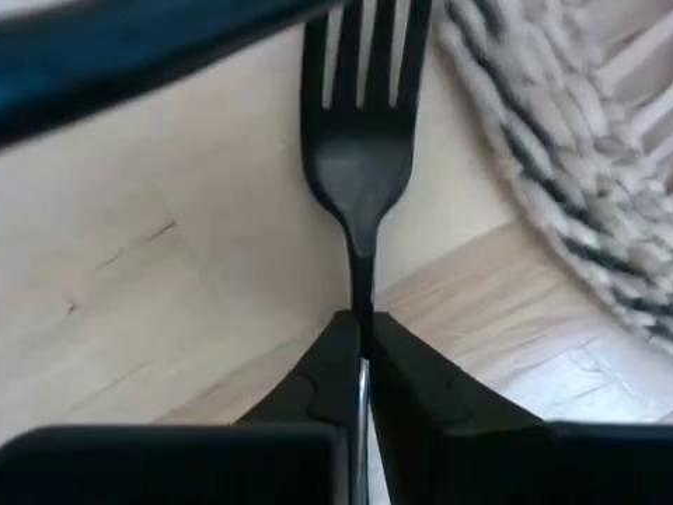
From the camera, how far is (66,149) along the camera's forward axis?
0.093m

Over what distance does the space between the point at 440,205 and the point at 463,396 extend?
0.064 metres

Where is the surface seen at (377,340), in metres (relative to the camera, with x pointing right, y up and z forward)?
(0.008, -0.017, 0.089)

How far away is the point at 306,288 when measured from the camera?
0.117m

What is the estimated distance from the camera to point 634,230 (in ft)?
0.419

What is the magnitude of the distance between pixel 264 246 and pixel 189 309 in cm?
2.4

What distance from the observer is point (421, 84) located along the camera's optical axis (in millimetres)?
106

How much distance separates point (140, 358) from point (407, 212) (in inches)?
3.01

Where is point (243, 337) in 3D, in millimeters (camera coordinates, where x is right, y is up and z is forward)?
(-24, -22, 116)

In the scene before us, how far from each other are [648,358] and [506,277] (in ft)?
0.230

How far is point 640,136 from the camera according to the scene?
0.394 ft

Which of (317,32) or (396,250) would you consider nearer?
(317,32)

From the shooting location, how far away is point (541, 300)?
0.453 ft

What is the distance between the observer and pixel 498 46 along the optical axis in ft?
0.354

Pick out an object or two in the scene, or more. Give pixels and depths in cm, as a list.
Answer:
- black fork (361,155): 10.4 cm

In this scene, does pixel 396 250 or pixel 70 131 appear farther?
pixel 396 250

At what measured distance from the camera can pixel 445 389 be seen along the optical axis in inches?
2.68
